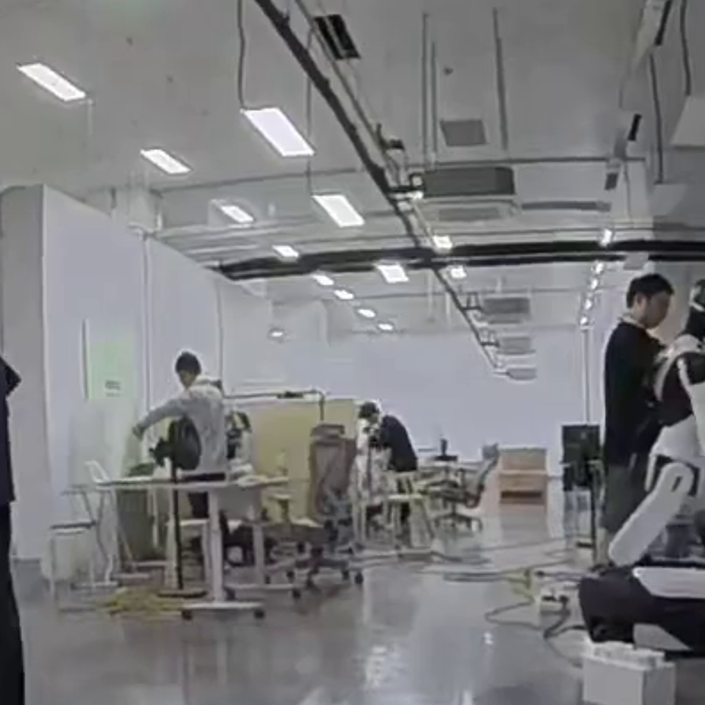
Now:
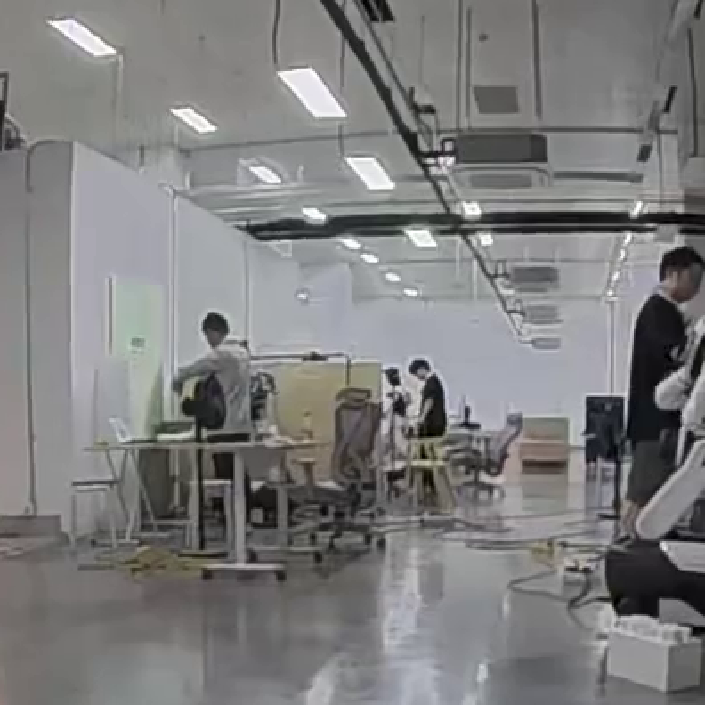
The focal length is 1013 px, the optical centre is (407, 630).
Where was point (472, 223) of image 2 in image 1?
[443, 256]
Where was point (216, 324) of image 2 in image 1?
[188, 365]
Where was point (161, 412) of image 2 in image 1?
[136, 453]
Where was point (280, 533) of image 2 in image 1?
[258, 571]
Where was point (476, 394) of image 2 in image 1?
[452, 427]
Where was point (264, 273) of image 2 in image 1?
[238, 312]
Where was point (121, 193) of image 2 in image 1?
[93, 235]
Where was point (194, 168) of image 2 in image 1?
[166, 209]
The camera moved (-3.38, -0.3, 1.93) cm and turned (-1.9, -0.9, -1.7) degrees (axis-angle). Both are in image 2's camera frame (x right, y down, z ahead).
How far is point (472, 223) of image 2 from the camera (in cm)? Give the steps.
Match in image 1: (443, 256)
Lens distortion: too large to triangulate
Depth ≈ 712.7 cm
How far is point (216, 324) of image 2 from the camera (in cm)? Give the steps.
Match in image 1: (188, 365)
Lens distortion: too large to triangulate
Depth ≈ 673.9 cm
